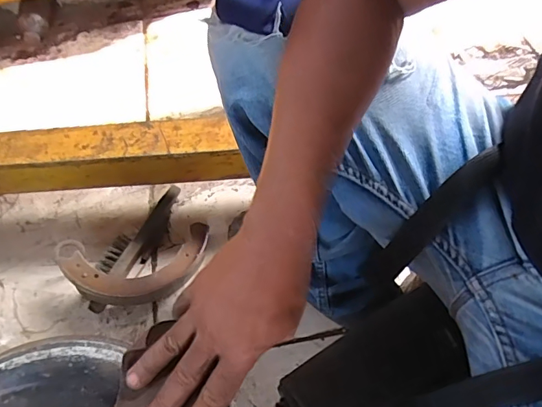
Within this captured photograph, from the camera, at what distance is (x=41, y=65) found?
996 mm

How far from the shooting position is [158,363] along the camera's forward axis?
33.0 cm

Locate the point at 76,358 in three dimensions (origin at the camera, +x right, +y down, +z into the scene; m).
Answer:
(-0.156, 0.124, 0.357)

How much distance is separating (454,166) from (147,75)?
0.763 m

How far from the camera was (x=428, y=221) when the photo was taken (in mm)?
364

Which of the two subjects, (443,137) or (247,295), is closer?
(247,295)

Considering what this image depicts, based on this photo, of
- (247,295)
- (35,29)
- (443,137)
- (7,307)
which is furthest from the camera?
(35,29)

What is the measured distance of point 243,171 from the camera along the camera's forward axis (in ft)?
2.187

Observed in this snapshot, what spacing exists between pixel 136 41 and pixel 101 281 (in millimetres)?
579

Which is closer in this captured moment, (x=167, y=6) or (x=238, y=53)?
(x=238, y=53)

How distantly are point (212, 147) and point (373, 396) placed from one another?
0.379m

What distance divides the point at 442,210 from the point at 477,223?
1.15 inches

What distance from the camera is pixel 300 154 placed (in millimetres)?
307

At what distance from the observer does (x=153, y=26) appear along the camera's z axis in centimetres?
102.2

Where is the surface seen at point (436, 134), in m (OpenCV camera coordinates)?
(0.139, -0.058, 0.375)

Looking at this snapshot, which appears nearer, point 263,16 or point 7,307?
point 263,16

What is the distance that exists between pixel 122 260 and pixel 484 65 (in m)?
0.794

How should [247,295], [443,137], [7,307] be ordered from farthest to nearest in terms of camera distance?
1. [7,307]
2. [443,137]
3. [247,295]

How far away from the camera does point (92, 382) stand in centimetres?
36.1

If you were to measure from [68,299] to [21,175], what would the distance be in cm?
20.5

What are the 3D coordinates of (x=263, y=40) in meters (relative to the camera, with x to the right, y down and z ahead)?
(-0.007, -0.139, 0.380)

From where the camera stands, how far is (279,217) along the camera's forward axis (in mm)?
305

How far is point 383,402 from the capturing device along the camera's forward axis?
430 millimetres
